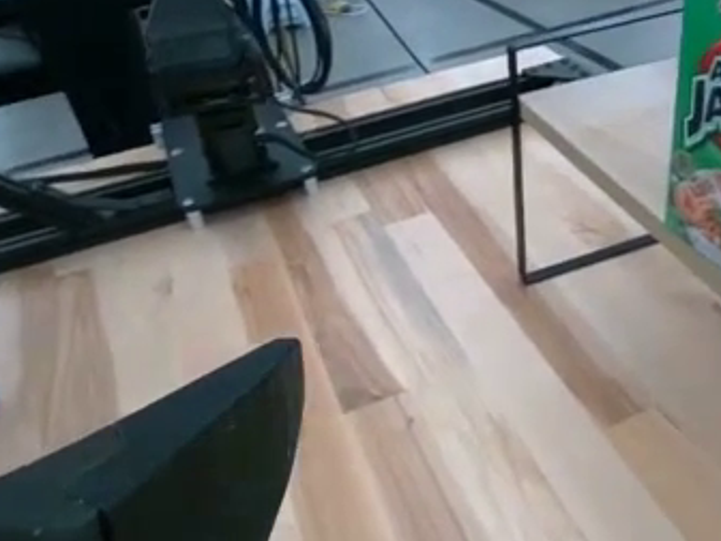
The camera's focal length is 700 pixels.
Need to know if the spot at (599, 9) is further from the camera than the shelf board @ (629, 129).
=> Yep.
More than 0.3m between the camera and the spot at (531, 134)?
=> Yep.
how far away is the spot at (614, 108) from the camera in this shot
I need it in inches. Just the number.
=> 15.5
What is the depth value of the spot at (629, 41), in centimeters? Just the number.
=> 313.5
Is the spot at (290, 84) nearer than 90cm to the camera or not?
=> Nope.
